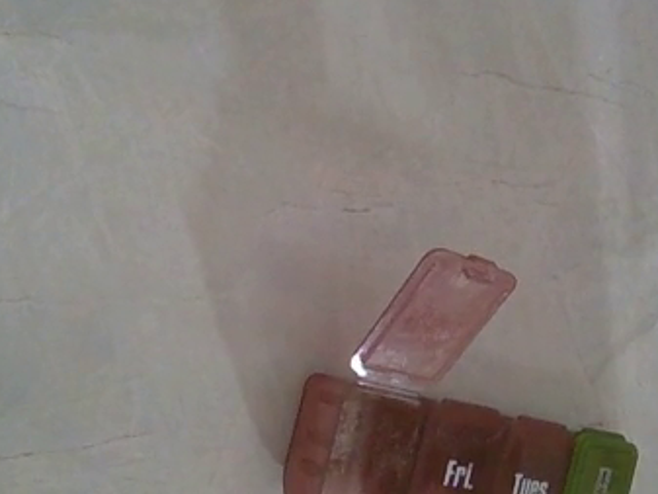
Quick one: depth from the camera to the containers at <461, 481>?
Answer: Depth: 0.202m.
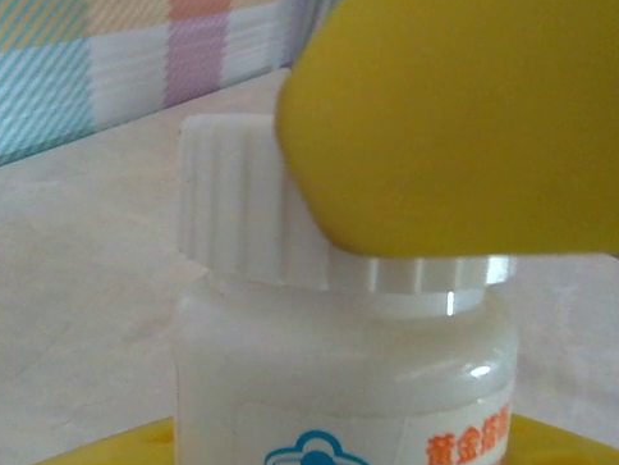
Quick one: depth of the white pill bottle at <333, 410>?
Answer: Depth: 0.049m.
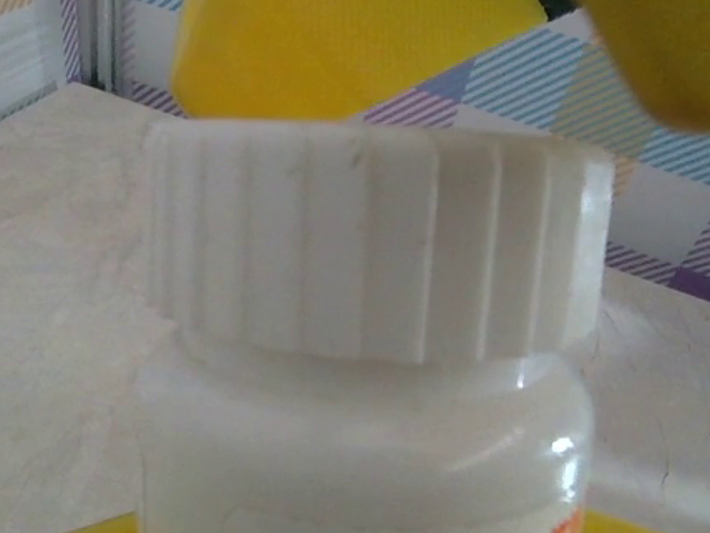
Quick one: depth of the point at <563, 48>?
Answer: Depth: 0.590m.
